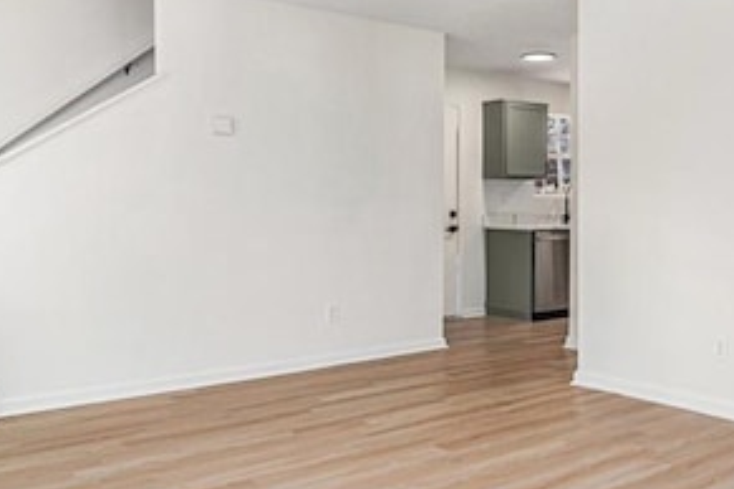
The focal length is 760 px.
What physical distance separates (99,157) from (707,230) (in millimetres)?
3600

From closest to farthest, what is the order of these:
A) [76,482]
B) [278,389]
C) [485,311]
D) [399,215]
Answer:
[76,482]
[278,389]
[399,215]
[485,311]

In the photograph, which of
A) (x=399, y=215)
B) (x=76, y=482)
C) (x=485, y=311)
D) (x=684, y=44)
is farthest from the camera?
(x=485, y=311)

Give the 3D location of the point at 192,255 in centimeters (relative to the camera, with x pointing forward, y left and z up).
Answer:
(516, 110, -8)

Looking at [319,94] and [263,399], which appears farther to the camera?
[319,94]

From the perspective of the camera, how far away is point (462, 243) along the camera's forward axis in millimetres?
8011

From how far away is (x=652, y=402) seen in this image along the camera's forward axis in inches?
169

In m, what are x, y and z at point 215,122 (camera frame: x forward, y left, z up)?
(5.22, 0.97, 0.81)

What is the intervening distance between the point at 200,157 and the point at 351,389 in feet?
5.93

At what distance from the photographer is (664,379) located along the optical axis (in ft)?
14.1

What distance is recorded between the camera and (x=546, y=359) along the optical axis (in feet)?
18.8

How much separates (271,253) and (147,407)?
4.39 ft

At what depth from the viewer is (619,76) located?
14.9ft

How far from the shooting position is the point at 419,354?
6013 millimetres

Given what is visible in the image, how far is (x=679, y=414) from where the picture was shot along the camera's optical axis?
13.2 feet

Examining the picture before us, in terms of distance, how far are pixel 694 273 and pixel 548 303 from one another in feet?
11.9

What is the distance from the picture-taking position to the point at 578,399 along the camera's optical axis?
4.46 m

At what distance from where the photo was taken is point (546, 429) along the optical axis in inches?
152

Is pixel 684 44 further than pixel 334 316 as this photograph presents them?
No

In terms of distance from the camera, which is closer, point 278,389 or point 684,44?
point 684,44

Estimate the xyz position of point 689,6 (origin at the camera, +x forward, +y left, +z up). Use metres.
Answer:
(4.07, -1.82, 1.34)

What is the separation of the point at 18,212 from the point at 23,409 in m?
1.11

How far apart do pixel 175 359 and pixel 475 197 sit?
159 inches
